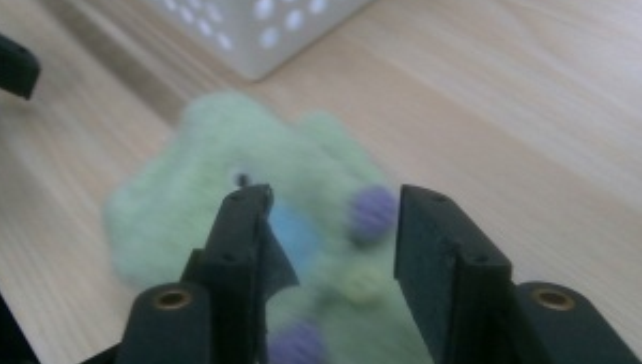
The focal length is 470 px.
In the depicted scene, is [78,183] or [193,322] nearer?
[193,322]

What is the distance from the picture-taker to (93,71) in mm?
236

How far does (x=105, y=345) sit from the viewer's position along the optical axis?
15.9cm

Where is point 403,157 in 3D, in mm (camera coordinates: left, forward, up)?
(-33, 194, 10)

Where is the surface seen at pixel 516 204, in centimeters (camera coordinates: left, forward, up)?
(-7.3, 17.9, -0.8)

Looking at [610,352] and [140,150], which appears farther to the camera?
[140,150]

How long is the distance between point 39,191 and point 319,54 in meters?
0.144

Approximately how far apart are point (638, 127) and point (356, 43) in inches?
4.89

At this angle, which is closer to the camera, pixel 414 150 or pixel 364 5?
pixel 414 150

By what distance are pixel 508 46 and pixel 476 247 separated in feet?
0.577

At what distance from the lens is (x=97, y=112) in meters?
0.220

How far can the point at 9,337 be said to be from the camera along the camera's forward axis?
0.229m

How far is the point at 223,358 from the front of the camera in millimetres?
68

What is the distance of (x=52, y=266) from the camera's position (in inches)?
6.98

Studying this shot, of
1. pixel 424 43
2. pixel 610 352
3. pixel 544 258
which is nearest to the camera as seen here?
pixel 610 352

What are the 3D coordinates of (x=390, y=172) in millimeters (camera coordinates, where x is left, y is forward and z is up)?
(-28, 190, 4)

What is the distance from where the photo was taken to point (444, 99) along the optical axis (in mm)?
208

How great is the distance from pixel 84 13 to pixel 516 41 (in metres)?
0.234

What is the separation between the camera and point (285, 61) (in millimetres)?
224

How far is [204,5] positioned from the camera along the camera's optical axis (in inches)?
7.71

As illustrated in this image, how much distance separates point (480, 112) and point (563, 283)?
7.7 cm

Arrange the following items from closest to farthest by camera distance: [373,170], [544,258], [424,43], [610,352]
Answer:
[610,352], [544,258], [373,170], [424,43]

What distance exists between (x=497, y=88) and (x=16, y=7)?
10.99 inches
